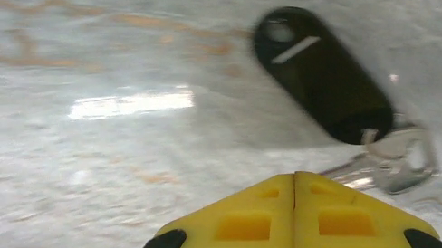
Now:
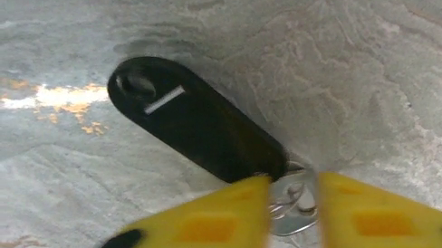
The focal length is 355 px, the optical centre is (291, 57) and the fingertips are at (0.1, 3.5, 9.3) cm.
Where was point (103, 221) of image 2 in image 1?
[228, 163]
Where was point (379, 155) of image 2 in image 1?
out of view
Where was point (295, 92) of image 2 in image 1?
[411, 40]
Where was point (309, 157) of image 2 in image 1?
[419, 108]
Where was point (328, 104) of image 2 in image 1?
[440, 53]
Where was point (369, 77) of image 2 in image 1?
out of view
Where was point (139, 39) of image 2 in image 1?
out of view
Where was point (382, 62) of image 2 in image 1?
out of view
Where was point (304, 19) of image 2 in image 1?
out of view
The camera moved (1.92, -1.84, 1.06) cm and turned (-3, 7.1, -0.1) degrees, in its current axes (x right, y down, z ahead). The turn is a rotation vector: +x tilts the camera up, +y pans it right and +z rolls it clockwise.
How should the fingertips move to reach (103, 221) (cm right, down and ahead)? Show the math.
Match in image 1: (228, 163)
Lens distortion: small
With the camera's turn undone = (228, 163) rotated by (3, -7.1, 0.1) degrees = (182, 146)
Disparity in x = 182 − 103 = 79 px
Pixels from centre = 182 − 291 = -109 px
Depth = (focal length × move right − pixels from centre × move ahead) / disparity = (355 × 1.92 − (-109) × 1.06) / 79 = (681.6 − (-115.54)) / 79 = 797.14 / 79 = 10.1 cm
Right of the camera = (x − centre x) × depth / focal length = (103 − 291) × 10.1 / 355 = -5.3 cm
Down from the camera = (y − centre y) × depth / focal length = (221 − 57) × 10.1 / 355 = 4.7 cm
From the fingertips = (right, down, depth) − fingertips = (-5.3, 4.7, 10.1) − (0.1, 3.5, 9.3) = (-5.4, 1.2, 0.8) cm
Between the fingers? no
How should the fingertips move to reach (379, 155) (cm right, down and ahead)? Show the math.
Match in image 1: out of view, so can't triangulate
Depth by eye ≈ 10.1 cm
Right of the camera = (x − centre x) × depth / focal length = (379 − 291) × 10.1 / 355 = 2.5 cm
Down from the camera = (y − centre y) × depth / focal length = (155 − 57) × 10.1 / 355 = 2.8 cm
From the fingertips = (right, down, depth) − fingertips = (2.5, 2.8, 10.1) − (0.1, 3.5, 9.3) = (2.4, -0.7, 0.8) cm
Between the fingers? maybe
